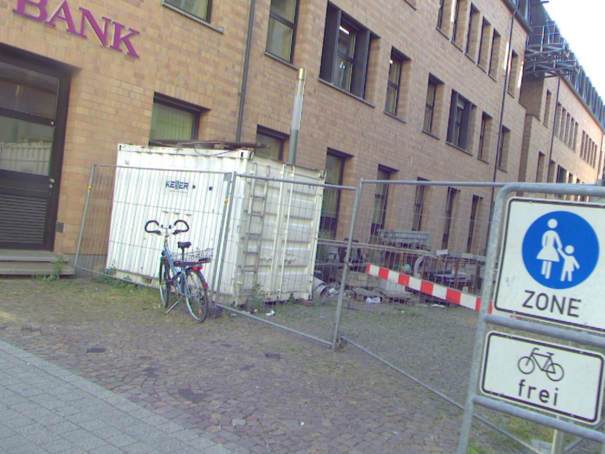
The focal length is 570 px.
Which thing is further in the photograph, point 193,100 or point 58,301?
point 193,100

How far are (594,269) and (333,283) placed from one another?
458 inches

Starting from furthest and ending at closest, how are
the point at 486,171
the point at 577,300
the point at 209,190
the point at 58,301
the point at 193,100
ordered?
the point at 486,171, the point at 193,100, the point at 209,190, the point at 58,301, the point at 577,300

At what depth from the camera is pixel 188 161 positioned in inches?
367

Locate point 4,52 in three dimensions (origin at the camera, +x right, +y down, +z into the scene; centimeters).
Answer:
(-477, -270, 947)

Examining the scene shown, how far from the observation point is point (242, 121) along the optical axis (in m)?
13.2

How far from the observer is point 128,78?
35.5ft

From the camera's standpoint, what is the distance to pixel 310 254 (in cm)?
1037

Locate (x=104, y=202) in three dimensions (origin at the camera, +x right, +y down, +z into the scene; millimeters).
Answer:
(-3606, -424, 10623)

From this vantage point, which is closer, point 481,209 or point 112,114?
point 112,114

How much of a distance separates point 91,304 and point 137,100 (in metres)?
4.43

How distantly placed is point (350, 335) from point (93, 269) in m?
5.37

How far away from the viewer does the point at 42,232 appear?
10248 mm

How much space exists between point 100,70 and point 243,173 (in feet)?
12.2

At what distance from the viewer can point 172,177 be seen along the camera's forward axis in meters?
9.48

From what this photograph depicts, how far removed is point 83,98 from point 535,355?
848 centimetres

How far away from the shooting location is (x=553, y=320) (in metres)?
2.67

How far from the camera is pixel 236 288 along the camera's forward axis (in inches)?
344

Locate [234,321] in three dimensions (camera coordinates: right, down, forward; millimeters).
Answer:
(-936, 1261, 7850)

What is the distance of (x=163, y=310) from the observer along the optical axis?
328 inches

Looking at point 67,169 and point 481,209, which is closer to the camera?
point 67,169

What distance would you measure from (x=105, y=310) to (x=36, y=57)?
14.7ft

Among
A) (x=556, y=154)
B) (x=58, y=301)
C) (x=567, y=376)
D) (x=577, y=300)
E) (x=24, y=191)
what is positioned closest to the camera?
(x=577, y=300)
